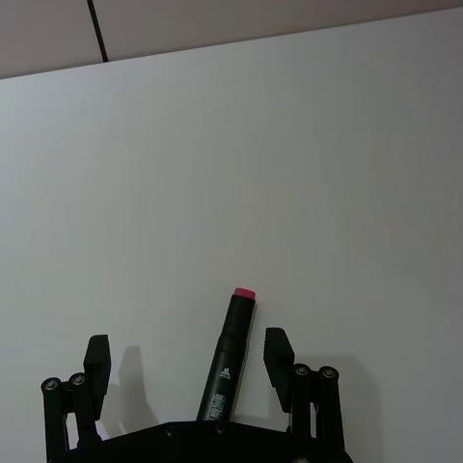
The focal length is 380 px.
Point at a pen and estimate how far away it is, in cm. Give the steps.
Pixel: (227, 361)
Opposite edges: (214, 352), (244, 361)
Size in the image = √((244 − 214)² + (361 − 352)²) = 31 px
Real size ≈ 1.7 cm
Depth = focal length × real size / size in the image = 380 × 1.7 / 31 = 20.8 cm
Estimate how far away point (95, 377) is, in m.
0.146
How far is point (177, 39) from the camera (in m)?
0.333
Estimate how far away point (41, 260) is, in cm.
25.1
